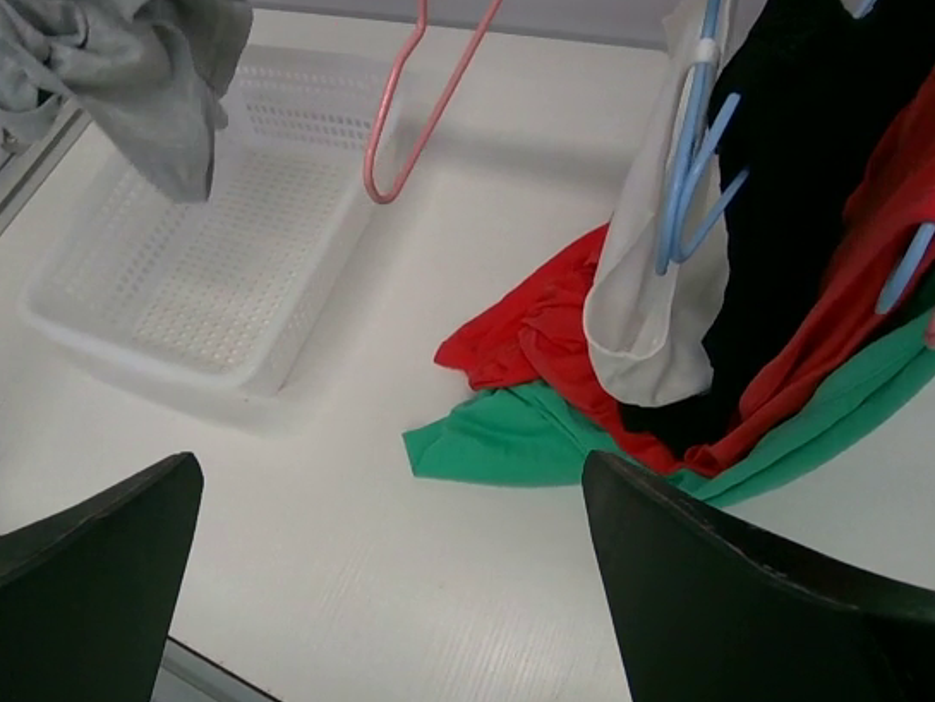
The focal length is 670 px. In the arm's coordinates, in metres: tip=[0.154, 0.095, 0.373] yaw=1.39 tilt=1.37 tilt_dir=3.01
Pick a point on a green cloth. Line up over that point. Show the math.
Green cloth: pixel (517, 435)
Where the gripper would land: (509, 655)
Offset right in the picture ≈ 0.020 m
Offset up in the picture ≈ 0.152 m
Picture right, in the arm's axes = (cos(yaw), sin(yaw)) = (cos(1.39), sin(1.39)) = (0.180, 0.984)
Picture up, in the arm's axes = (-sin(yaw), cos(yaw)) = (-0.984, 0.180)
Move = offset right * picture right + offset up * picture up = 0.020 * (0.180, 0.984) + 0.152 * (-0.984, 0.180) = (-0.146, 0.047) m
Goal = tip + move = (0.154, 0.095) + (-0.146, 0.047) = (0.008, 0.142) m
Length of the move = sqrt((-0.146)^2 + 0.047^2) = 0.153 m
Lined up before the move (within 0.02 m)? 0.153 >= 0.02, so no
